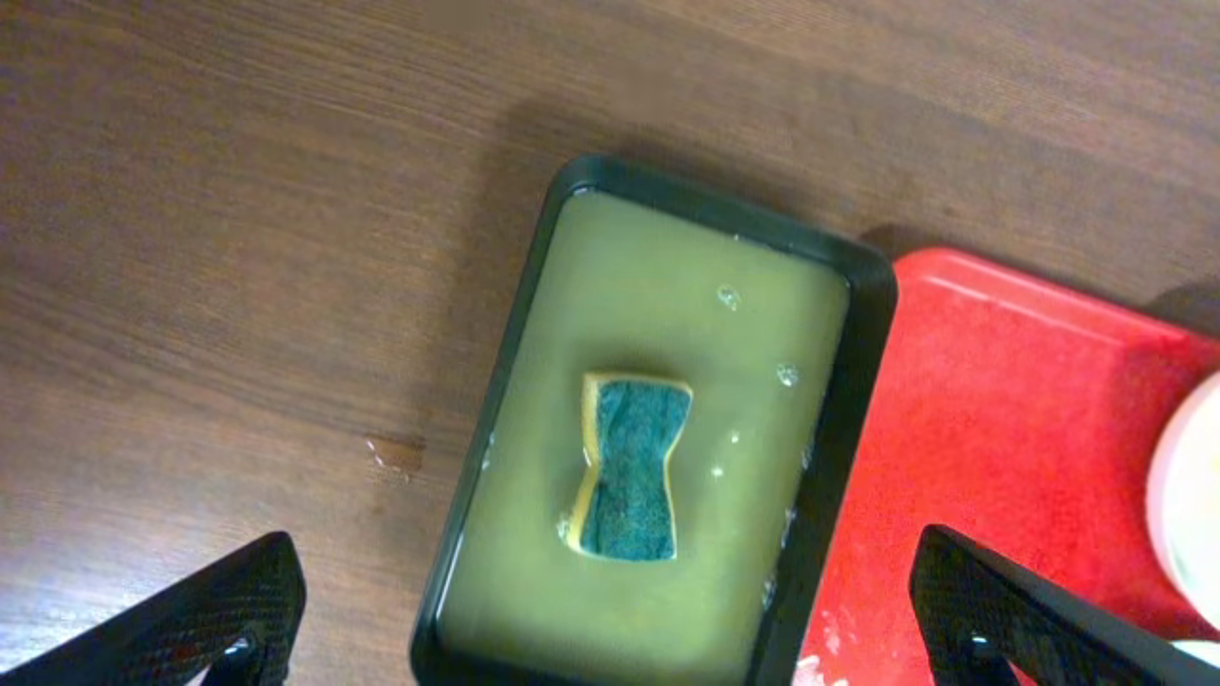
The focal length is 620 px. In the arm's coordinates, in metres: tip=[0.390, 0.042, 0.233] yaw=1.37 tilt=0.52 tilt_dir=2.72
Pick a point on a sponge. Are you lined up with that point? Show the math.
Sponge: pixel (633, 406)
Where the gripper would land: (554, 428)
Offset right in the image: about 0.039 m
Offset up in the image: about 0.013 m
Image right, in the arm's axes = (cos(yaw), sin(yaw)) = (cos(1.37), sin(1.37)) = (0.199, 0.980)
Image up, in the arm's axes = (-sin(yaw), cos(yaw)) = (-0.980, 0.199)
Move = offset right * image right + offset up * image up = 0.039 * (0.199, 0.980) + 0.013 * (-0.980, 0.199) = (-0.005, 0.041) m
New position = tip + move = (0.390, 0.042) + (-0.005, 0.041) = (0.385, 0.083) m
Distance to move = sqrt((-0.005)^2 + 0.041^2) = 0.041 m
Lined up (within 0.02 m)? 0.041 >= 0.02, so no
